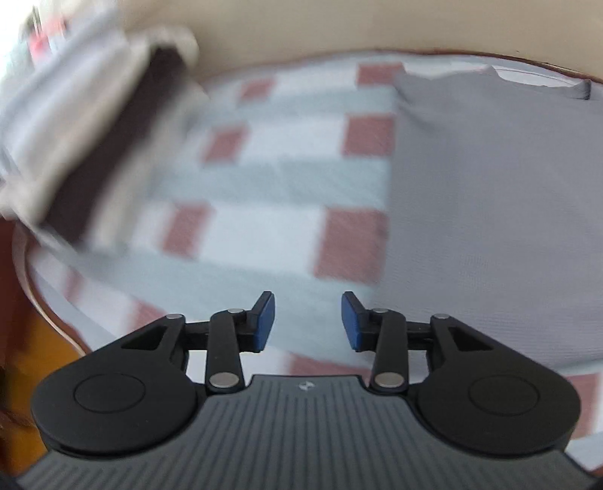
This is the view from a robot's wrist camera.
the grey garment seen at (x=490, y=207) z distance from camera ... 0.197 m
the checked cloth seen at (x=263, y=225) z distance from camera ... 0.270 m
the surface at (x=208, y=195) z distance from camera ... 0.314 m
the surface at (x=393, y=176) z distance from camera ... 0.247 m
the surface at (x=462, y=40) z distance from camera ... 0.299 m
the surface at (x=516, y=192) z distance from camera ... 0.192 m
